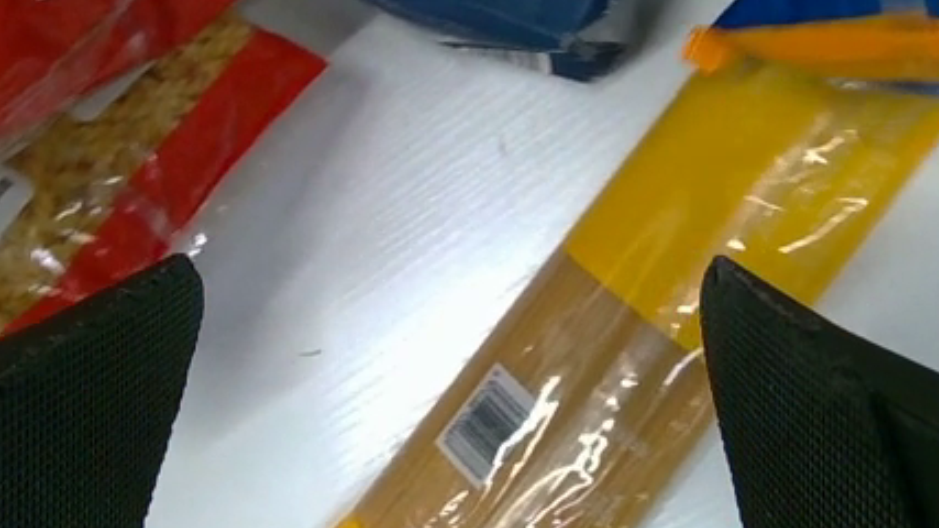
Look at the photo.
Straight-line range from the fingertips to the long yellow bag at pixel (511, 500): 0.18 m.
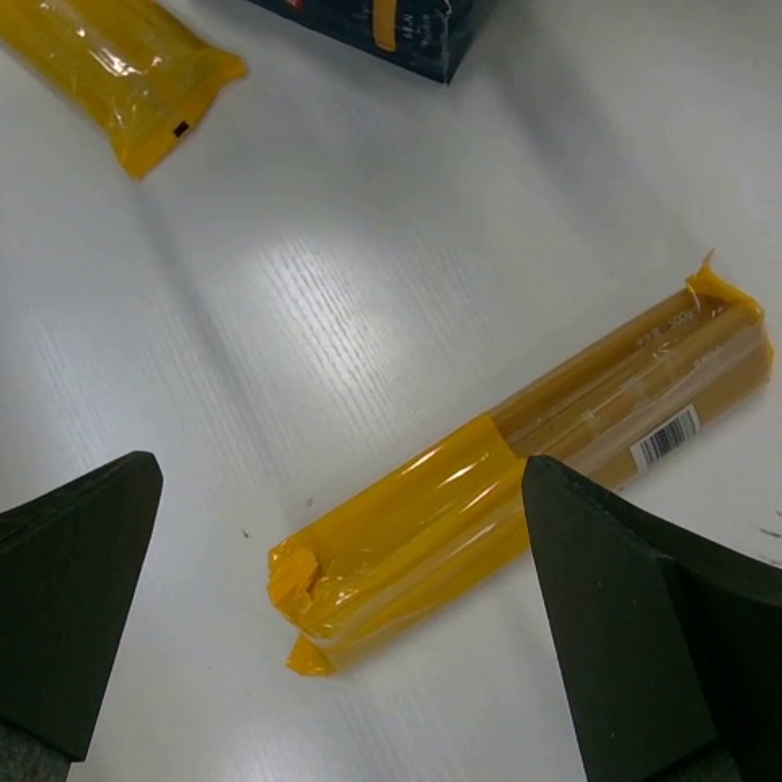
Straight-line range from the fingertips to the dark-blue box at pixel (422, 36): 0.29 m.
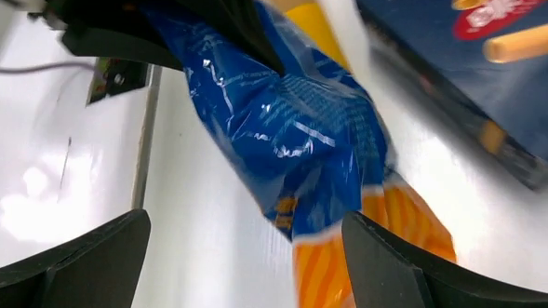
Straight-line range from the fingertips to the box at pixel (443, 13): 0.22 m.
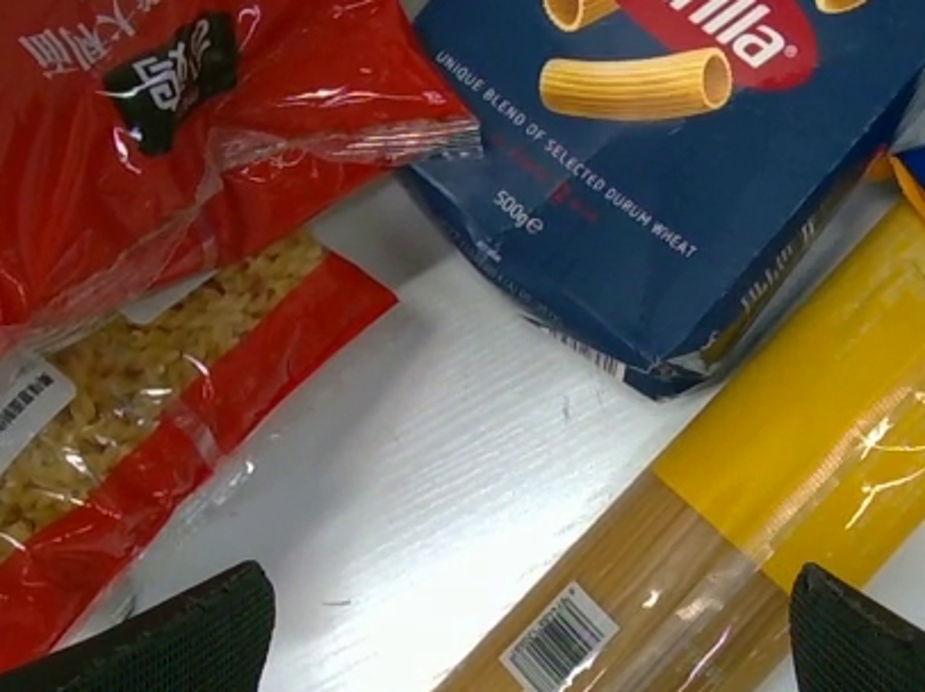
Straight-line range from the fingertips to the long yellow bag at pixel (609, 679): 0.16 m.
